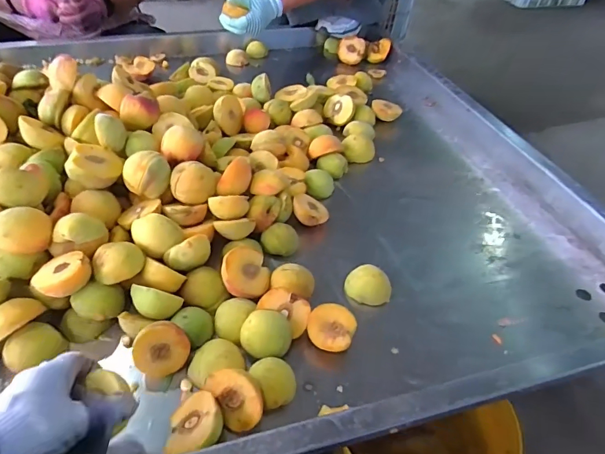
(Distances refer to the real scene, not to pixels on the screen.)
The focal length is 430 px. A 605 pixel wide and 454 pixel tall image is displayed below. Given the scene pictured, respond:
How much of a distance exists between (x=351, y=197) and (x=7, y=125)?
563 mm

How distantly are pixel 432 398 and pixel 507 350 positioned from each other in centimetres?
16.6

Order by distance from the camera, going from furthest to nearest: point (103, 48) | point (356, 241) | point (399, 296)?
point (103, 48), point (356, 241), point (399, 296)

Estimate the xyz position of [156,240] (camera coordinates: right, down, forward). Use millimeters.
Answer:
(-190, 18, 541)

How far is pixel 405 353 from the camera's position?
526 mm

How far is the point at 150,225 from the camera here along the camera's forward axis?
0.535 m

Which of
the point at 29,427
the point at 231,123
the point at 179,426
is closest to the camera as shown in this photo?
the point at 29,427

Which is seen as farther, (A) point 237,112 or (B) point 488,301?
(A) point 237,112

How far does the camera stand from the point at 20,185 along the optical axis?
1.697ft

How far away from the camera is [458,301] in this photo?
1.971ft

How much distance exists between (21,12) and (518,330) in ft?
4.611

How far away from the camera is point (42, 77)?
69.8 centimetres

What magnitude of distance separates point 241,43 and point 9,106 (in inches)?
26.26

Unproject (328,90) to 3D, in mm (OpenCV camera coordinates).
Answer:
(58, -309, 964)

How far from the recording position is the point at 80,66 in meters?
1.030

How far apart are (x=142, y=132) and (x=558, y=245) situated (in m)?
0.676

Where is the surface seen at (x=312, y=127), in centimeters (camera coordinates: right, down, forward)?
(1.9, -19.6, 83.5)

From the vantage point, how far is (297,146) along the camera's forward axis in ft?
2.605

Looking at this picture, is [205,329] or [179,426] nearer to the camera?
[179,426]

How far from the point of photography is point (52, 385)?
0.339m

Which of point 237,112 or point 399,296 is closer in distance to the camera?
point 399,296

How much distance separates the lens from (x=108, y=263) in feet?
1.646

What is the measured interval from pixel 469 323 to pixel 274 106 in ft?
1.794
